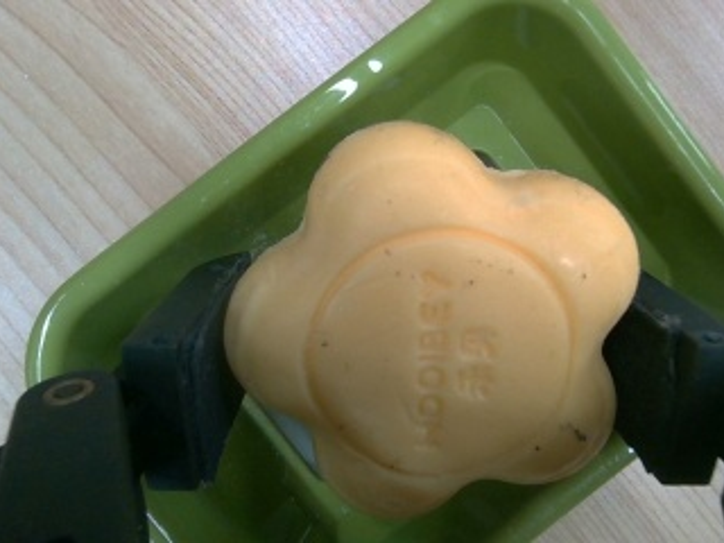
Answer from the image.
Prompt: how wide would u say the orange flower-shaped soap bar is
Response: That'd be about 5.8 cm.

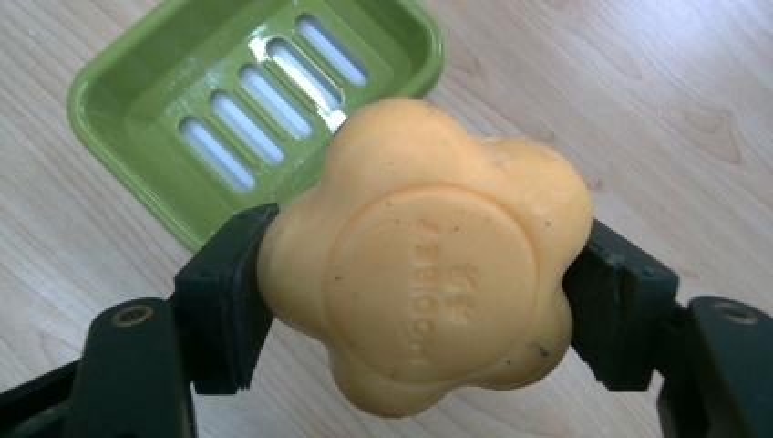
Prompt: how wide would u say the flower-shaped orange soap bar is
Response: That'd be about 6.0 cm.

